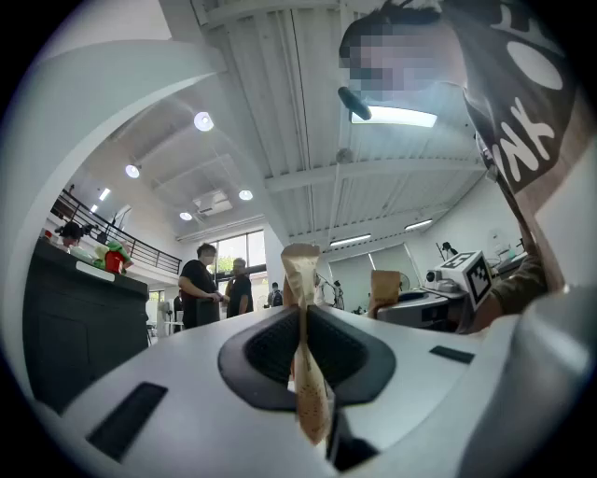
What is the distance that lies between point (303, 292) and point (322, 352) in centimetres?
4.5

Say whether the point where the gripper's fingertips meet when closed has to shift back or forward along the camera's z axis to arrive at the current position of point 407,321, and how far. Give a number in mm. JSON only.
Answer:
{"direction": "forward", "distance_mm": 35}

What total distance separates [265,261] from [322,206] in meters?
3.285

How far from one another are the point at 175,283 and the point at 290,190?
6.120 m

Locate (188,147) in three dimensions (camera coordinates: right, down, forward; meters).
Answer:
(-3.364, -2.738, 3.166)

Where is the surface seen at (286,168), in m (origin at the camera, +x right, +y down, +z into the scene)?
(-0.181, -0.932, 1.788)

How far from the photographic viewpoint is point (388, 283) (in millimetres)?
172

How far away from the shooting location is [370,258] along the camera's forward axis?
5156 mm

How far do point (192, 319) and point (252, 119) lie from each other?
2061 mm

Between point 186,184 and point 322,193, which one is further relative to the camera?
point 186,184

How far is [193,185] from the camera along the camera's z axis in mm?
4208

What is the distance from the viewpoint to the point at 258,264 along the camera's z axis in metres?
5.090

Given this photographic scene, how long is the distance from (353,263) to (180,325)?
5.436 metres

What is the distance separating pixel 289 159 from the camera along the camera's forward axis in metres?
1.664

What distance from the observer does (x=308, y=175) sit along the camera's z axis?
185.3cm

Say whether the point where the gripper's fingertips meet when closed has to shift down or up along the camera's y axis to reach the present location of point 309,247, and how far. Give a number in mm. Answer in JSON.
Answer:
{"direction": "up", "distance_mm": 44}

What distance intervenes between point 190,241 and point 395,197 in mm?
7796

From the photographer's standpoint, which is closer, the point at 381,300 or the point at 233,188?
the point at 381,300

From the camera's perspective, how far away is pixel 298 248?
12.0 cm

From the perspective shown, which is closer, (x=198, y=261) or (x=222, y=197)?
(x=198, y=261)

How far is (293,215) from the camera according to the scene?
2.800 meters

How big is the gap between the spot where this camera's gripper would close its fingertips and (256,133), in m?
1.710

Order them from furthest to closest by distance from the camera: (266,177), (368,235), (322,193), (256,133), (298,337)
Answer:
(368,235) → (322,193) → (266,177) → (256,133) → (298,337)

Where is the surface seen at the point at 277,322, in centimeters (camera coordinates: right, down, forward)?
(-1.5, 5.5, 8.3)

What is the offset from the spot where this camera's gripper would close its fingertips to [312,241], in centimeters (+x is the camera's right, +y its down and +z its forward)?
(30.6, 5.1, 361.7)

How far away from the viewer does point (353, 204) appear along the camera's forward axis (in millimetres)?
2857

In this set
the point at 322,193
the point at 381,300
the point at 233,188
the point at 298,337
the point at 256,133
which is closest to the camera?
the point at 298,337
